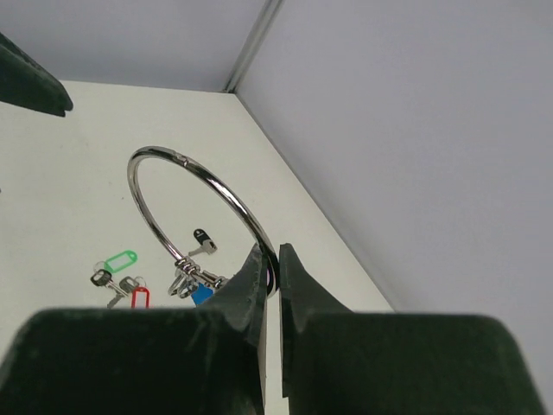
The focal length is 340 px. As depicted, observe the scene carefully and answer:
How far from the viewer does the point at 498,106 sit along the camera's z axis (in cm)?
55.8

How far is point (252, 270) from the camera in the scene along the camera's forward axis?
0.108 m

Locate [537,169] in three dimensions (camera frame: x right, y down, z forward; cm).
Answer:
(42.1, -6.5, 53.8)

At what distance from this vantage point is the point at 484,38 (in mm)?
554

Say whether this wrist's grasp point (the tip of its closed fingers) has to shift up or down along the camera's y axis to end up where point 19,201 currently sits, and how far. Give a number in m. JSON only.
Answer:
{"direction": "up", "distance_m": 0.030}

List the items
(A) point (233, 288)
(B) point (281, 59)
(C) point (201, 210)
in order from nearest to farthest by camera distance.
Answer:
(A) point (233, 288)
(C) point (201, 210)
(B) point (281, 59)

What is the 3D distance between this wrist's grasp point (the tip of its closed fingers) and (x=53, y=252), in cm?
41.1

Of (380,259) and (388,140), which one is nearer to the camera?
(388,140)

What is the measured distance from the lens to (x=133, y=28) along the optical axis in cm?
69.3

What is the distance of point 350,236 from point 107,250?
522 mm

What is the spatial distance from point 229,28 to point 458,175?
2.060 feet

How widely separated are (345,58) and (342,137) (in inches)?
6.63

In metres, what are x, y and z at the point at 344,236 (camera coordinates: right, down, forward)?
(0.158, 0.063, 0.799)

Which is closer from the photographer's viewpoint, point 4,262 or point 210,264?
point 4,262

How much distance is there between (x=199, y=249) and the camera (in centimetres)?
55.6

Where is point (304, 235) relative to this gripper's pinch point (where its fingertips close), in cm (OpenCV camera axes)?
(5.9, 3.8, 57.5)

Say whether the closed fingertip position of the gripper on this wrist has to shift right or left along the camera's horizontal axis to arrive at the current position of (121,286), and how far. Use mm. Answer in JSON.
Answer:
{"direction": "left", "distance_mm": 211}

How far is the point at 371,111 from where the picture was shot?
709 millimetres

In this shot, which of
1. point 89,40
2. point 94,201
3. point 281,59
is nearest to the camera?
point 94,201

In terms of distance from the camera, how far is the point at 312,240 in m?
0.728

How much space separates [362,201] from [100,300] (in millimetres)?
552

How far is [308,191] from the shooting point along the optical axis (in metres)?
0.852

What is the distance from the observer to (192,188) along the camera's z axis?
2.082 feet

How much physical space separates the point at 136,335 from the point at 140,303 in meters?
0.471

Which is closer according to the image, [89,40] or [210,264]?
[210,264]

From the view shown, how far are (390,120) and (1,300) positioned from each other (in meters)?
0.687

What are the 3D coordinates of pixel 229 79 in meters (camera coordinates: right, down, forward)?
(-0.139, -0.372, 0.962)
